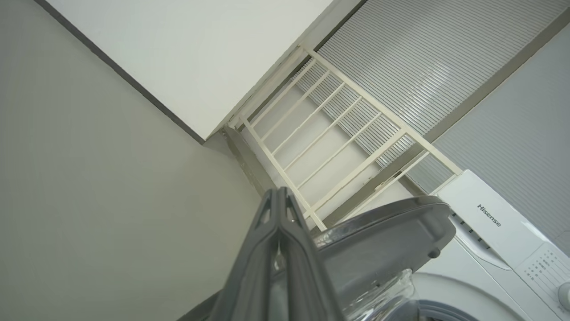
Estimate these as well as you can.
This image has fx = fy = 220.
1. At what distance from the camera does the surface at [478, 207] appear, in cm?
about 41.2 centimetres
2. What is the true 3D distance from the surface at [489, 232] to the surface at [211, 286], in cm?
about 76.5 centimetres
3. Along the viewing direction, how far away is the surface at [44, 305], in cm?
about 41.2 centimetres
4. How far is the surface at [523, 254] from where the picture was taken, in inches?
about 14.2 inches
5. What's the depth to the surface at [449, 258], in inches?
about 16.2 inches
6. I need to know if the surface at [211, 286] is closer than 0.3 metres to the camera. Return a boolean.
false
